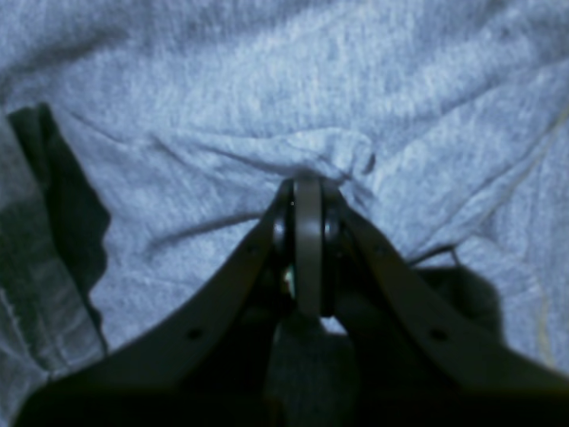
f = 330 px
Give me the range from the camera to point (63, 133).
0.13 metres

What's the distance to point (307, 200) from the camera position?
0.09 metres

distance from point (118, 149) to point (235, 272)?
0.07 metres

